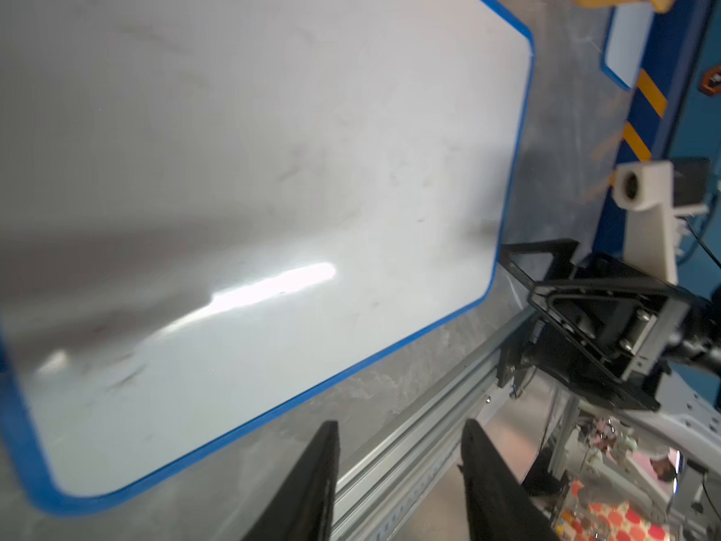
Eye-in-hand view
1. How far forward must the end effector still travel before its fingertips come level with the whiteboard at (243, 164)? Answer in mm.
55
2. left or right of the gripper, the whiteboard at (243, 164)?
left
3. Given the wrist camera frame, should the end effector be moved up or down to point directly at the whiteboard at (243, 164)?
up
